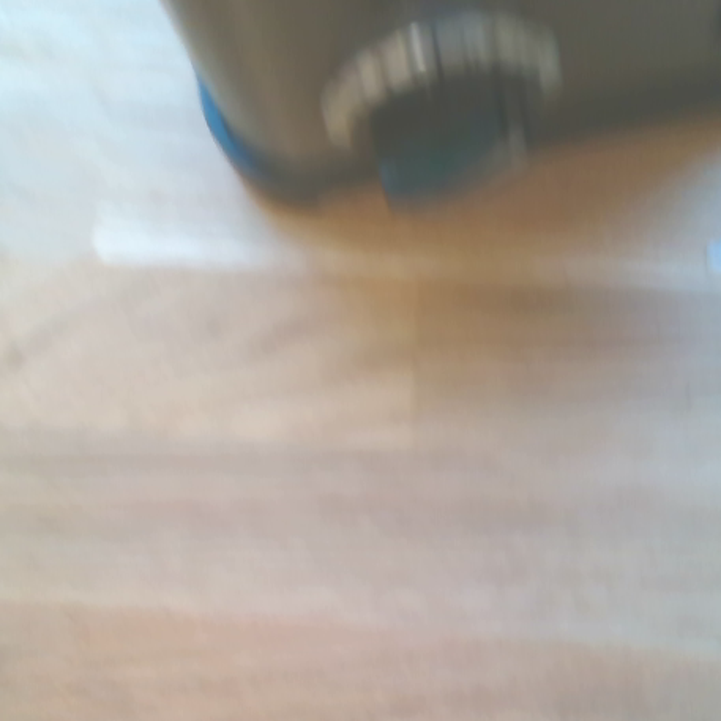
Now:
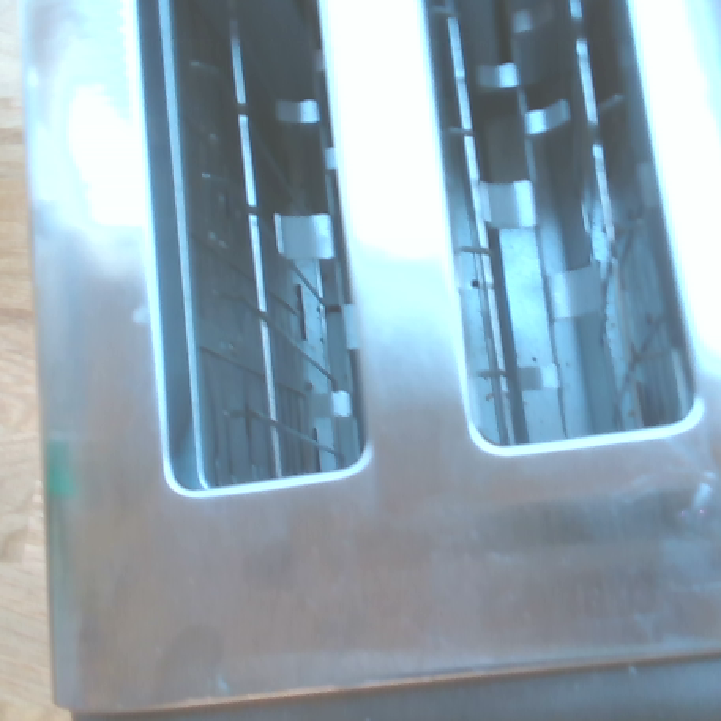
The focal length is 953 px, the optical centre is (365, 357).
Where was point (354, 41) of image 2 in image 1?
out of view
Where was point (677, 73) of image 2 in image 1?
out of view
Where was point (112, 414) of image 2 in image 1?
out of view
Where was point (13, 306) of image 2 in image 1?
out of view
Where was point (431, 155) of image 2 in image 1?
out of view
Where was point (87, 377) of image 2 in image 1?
out of view
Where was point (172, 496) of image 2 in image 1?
out of view
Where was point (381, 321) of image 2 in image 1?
out of view
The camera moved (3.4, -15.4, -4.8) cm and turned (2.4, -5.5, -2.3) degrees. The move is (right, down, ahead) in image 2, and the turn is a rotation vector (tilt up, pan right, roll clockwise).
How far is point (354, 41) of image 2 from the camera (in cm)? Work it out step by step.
Same point in image 1: out of view, so can't triangulate
Depth ≈ 18.3 cm
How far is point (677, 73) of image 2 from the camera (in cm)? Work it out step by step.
Same point in image 1: out of view, so can't triangulate
Depth ≈ 17.3 cm
